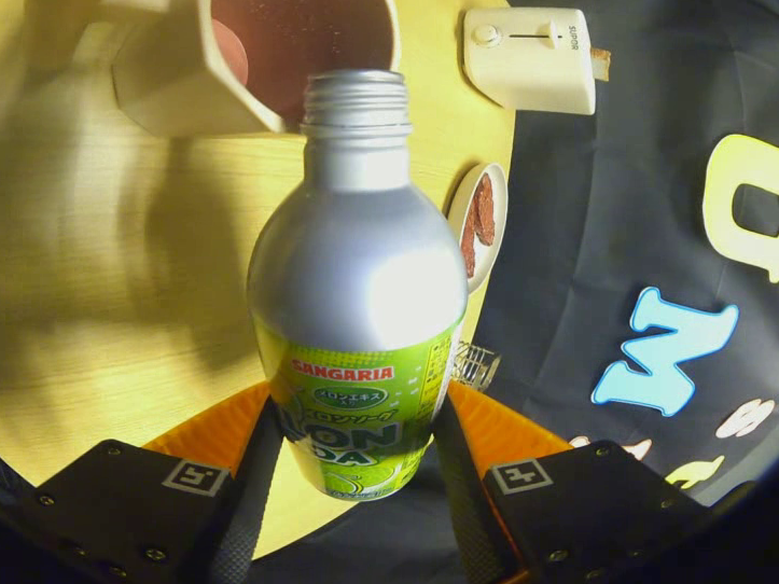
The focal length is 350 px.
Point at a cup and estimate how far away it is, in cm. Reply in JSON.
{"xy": [264, 37], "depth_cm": 16.3}
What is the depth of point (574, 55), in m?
0.281
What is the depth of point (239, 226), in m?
0.218
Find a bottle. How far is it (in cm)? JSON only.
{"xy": [356, 274], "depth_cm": 7.8}
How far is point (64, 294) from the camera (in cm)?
14.2
